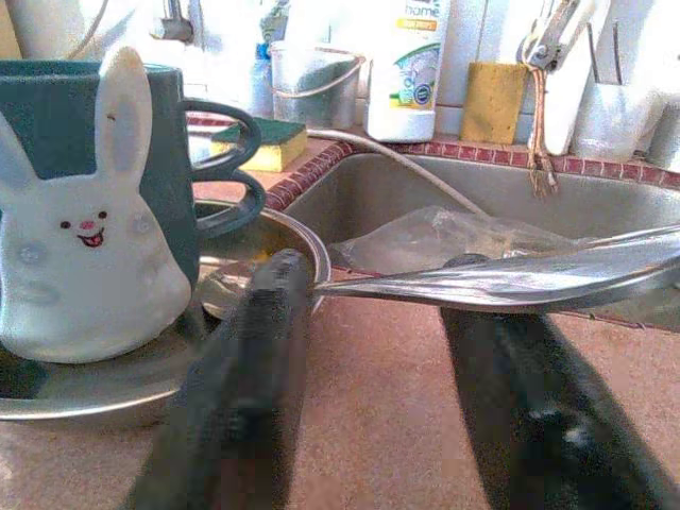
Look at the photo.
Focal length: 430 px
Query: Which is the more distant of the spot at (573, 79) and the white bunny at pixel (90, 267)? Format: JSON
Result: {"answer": "spot at (573, 79)"}
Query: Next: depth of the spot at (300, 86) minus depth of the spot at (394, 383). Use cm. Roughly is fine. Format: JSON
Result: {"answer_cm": 33}
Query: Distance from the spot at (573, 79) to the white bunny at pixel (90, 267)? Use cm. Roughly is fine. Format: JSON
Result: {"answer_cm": 49}
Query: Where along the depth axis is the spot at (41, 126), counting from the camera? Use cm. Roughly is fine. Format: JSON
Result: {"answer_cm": 10}
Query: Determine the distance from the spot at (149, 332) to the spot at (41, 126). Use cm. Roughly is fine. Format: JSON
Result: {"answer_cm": 7}
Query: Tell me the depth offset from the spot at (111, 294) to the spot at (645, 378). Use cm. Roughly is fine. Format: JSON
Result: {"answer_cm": 3}
